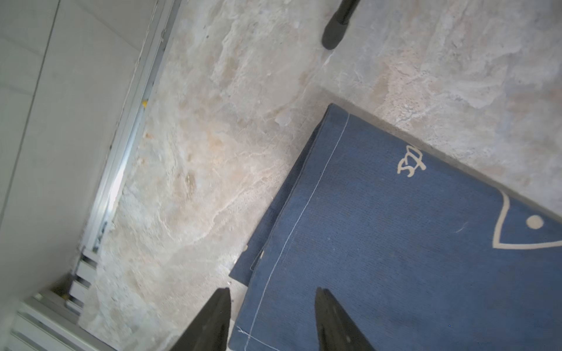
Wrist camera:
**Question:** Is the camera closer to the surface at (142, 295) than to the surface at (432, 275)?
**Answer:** No

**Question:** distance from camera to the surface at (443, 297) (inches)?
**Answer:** Roughly 7.3 inches

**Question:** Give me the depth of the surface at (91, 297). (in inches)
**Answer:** Roughly 9.5 inches

